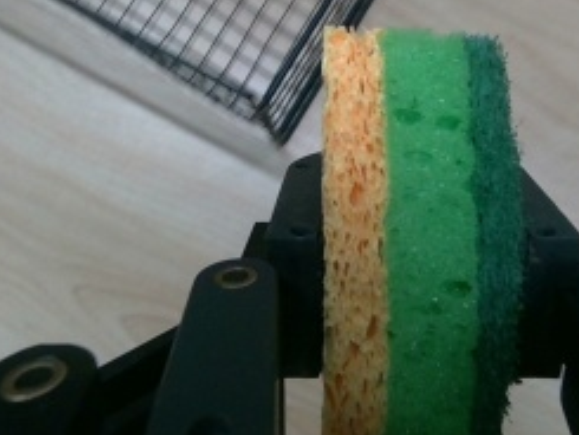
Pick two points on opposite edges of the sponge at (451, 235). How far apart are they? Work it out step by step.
Real span ≈ 2.8 cm
Edge pixels: (324, 235), (521, 235)
Span in the image = 521 - 324 = 197 px
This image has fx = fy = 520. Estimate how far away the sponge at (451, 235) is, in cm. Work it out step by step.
Distance from the camera = focal length · real span / span in the image = 520 · 2.8 / 197 = 7.4 cm
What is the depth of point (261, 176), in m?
0.26
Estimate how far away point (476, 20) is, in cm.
28.4
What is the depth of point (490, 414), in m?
0.07
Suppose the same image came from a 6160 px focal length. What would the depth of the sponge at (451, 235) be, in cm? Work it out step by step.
Distance from the camera = focal length · real span / span in the image = 6160 · 2.8 / 197 = 87.6 cm
